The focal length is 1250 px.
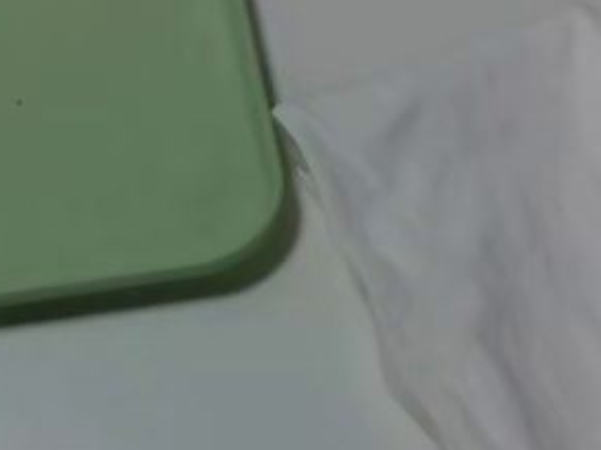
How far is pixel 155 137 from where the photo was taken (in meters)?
0.426

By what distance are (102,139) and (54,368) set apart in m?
0.086

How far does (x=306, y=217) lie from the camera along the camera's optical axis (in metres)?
0.413

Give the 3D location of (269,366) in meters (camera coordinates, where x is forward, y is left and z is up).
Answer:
(0.384, 0.009, -0.043)

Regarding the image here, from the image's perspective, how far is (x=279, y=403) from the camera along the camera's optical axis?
1.236 ft

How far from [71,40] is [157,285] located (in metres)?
0.106

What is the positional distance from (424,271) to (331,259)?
30 millimetres

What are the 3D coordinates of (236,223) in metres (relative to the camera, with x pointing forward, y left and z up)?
(0.408, 0.021, 0.000)

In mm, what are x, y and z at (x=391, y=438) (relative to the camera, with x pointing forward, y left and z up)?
(373, -27, -63)

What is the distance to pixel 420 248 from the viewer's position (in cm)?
40.6

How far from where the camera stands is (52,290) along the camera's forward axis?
0.388 m

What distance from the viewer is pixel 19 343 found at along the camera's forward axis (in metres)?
0.384

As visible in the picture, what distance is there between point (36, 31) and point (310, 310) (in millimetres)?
148

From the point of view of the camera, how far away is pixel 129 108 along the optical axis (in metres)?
0.432

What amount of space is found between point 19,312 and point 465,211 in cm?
14.7

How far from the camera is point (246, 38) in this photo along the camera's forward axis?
444 mm

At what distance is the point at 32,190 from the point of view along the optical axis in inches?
16.25

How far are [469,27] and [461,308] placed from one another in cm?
11.4
